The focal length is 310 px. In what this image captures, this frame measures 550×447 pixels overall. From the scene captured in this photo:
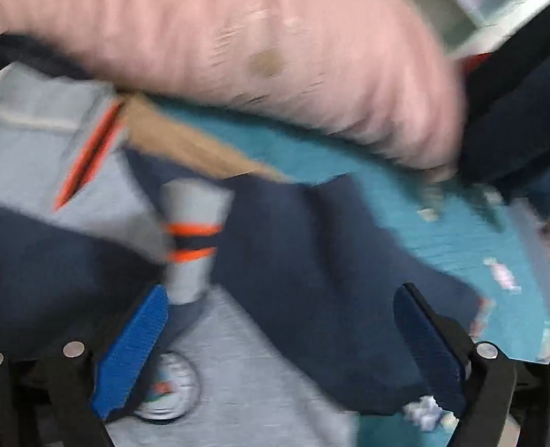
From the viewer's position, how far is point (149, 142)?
0.261 meters

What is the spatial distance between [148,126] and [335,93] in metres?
0.204

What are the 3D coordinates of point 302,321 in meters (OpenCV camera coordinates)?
(0.020, 0.072, 0.218)

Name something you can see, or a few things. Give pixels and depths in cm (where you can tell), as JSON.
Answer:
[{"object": "grey-and-navy jacket", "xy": [230, 432], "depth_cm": 15.7}, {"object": "striped cuff", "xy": [191, 241]}]

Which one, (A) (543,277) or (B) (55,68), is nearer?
(B) (55,68)

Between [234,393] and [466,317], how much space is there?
0.334 m

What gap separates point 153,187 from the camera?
0.778ft

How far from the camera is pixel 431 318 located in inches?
3.42

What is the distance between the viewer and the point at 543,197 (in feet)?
1.795

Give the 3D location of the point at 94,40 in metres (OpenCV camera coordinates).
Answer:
(-0.156, -0.152, 0.198)

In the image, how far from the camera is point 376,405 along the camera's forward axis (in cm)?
21.5

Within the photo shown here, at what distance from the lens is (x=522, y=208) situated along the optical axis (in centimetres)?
82.3

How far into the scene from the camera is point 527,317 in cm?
59.2

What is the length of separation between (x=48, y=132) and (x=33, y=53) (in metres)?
0.074

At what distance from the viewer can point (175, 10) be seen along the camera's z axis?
0.213 metres

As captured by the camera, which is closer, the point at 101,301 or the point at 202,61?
the point at 101,301

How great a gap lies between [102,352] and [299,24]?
0.304 m

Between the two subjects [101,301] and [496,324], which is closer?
[101,301]
